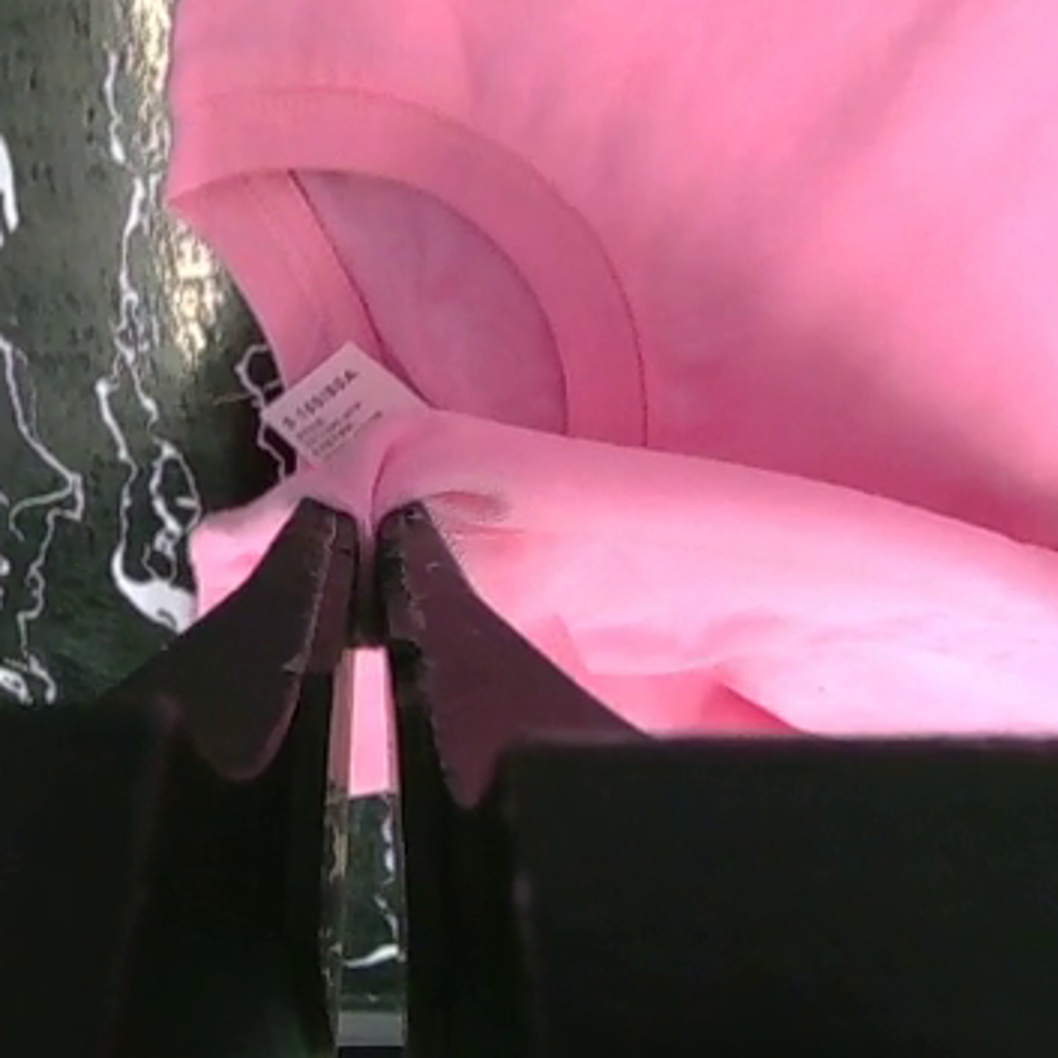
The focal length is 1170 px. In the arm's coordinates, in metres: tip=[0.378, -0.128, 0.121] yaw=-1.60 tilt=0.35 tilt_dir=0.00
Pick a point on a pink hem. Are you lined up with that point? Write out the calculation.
Pink hem: pixel (241, 199)
Going straight down, the gripper lands at: (384, 201)
Offset right in the picture ≈ -0.028 m
Offset up in the picture ≈ 0.003 m
Picture right, in the arm's axes = (cos(yaw), sin(yaw)) = (cos(-1.60), sin(-1.60)) = (-0.029, -1.000)
Picture up, in the arm's axes = (-sin(yaw), cos(yaw)) = (1.000, -0.029)
Move = offset right × picture right + offset up × picture up = -0.028 × (-0.029, -1.000) + 0.003 × (1.000, -0.029) = (0.004, 0.028) m
Target = tip + move = (0.378, -0.128) + (0.004, 0.028) = (0.382, -0.100) m
Length of the move = √(0.004² + 0.028²) = 0.028 m
Lined up (within 0.02 m)? 0.028 ≥ 0.02, so no
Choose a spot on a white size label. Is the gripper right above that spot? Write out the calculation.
White size label: pixel (346, 394)
Going straight down, the gripper lands at: (384, 201)
Offset right in the picture ≈ -0.008 m
Offset up in the picture ≈ -0.044 m
Picture right, in the arm's axes = (cos(yaw), sin(yaw)) = (cos(-1.60), sin(-1.60)) = (-0.029, -1.000)
Picture up, in the arm's axes = (-sin(yaw), cos(yaw)) = (1.000, -0.029)
Move = offset right × picture right + offset up × picture up = -0.008 × (-0.029, -1.000) + (-0.044) × (1.000, -0.029) = (-0.044, 0.009) m
Target = tip + move = (0.378, -0.128) + (-0.044, 0.009) = (0.334, -0.119) m
Length of the move = √((-0.044)² + 0.009²) = 0.045 m
Lined up (within 0.02 m)? 0.045 ≥ 0.02, so no
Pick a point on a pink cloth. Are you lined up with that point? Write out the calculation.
Pink cloth: pixel (753, 49)
Going straight down, the gripper lands at: (384, 201)
Offset right in the picture ≈ 0.070 m
Offset up in the picture ≈ 0.034 m
Picture right, in the arm's axes = (cos(yaw), sin(yaw)) = (cos(-1.60), sin(-1.60)) = (-0.029, -1.000)
Picture up, in the arm's axes = (-sin(yaw), cos(yaw)) = (1.000, -0.029)
Move = offset right × picture right + offset up × picture up = 0.070 × (-0.029, -1.000) + 0.034 × (1.000, -0.029) = (0.032, -0.071) m
Target = tip + move = (0.378, -0.128) + (0.032, -0.071) = (0.410, -0.199) m
Length of the move = √(0.032² + (-0.071)²) = 0.078 m
Lined up (within 0.02 m)? 0.078 ≥ 0.02, so no
